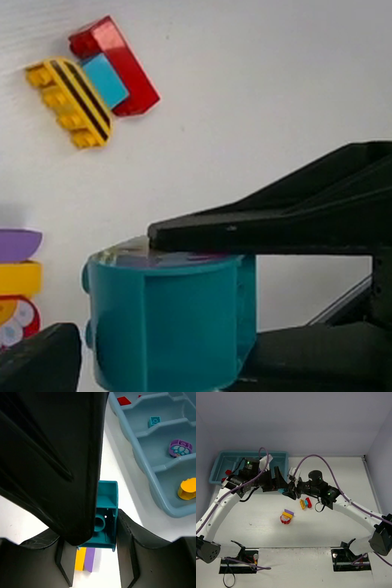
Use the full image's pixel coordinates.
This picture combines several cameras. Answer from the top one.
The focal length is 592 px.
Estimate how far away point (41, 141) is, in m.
0.39
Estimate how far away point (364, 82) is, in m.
0.59
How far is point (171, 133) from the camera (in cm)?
45.2
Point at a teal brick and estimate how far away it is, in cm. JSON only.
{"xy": [168, 318], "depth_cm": 13.7}
